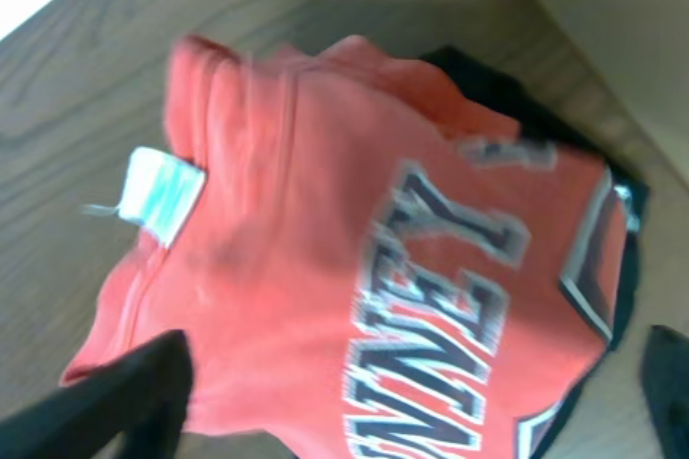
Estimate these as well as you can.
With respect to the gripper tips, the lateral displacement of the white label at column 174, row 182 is 98 millimetres to the left.
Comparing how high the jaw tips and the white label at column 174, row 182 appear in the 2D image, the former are lower.
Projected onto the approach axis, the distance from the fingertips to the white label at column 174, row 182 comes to 104 millimetres.
